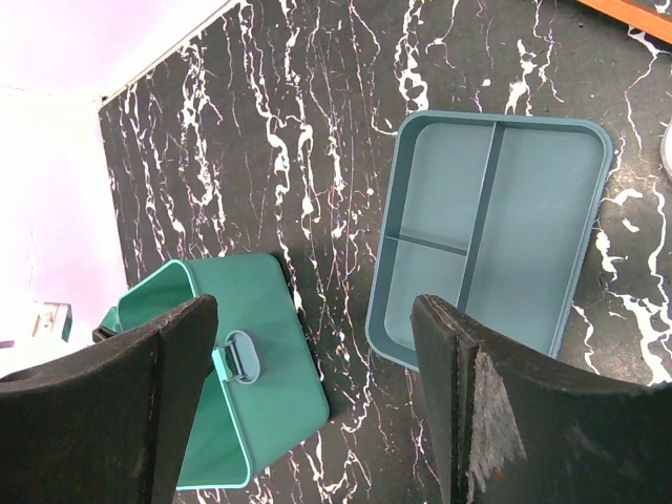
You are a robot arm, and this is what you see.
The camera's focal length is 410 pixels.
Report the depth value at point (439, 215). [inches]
Around 14.0 in.
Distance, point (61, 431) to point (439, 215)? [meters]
Around 0.329 m.
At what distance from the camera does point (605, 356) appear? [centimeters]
Around 29.5 cm.
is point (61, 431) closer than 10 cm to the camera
Yep.
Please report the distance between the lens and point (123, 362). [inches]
Around 3.3 in.
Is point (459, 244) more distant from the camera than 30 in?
Nope.
